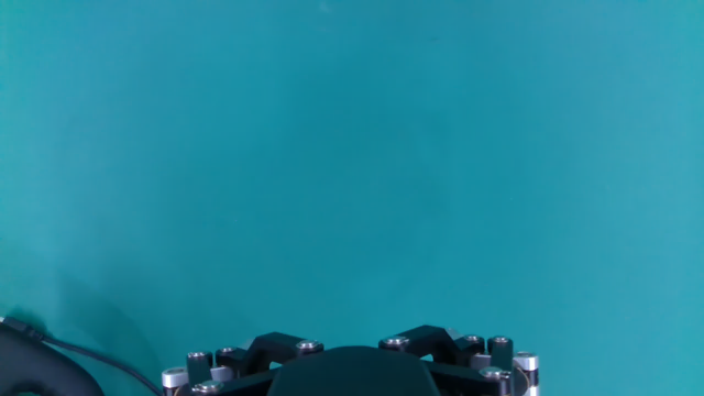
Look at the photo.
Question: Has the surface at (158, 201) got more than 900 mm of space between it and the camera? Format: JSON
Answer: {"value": false}

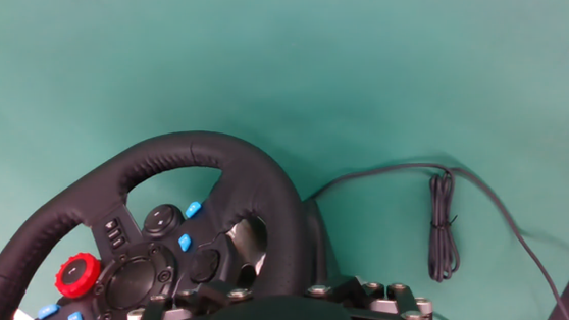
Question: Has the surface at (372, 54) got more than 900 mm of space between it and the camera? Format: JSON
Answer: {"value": false}

